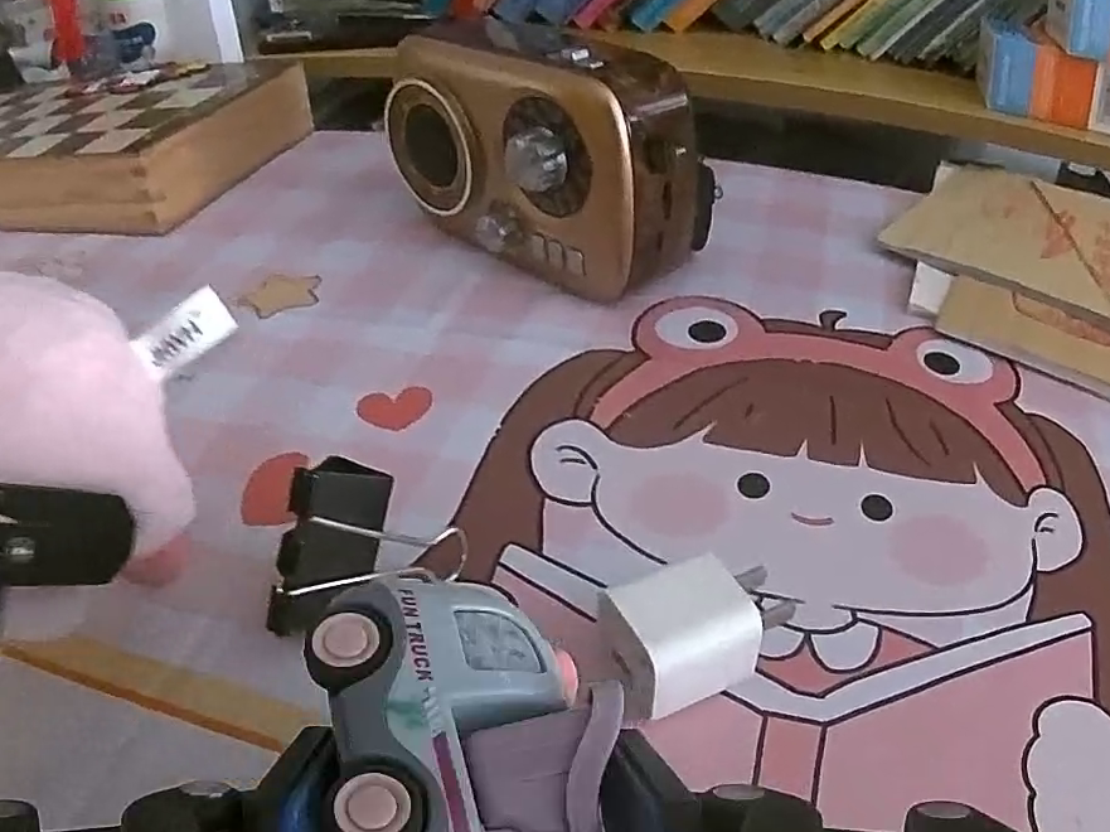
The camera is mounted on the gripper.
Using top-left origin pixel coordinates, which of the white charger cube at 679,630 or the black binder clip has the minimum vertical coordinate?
The black binder clip
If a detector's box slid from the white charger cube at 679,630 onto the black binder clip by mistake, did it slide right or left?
Left
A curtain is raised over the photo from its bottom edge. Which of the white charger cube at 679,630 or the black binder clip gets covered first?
The white charger cube
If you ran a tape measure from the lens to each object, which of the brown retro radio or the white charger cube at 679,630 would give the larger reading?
The brown retro radio
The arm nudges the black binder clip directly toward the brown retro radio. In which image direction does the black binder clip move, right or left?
Right
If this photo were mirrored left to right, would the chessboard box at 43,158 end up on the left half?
No
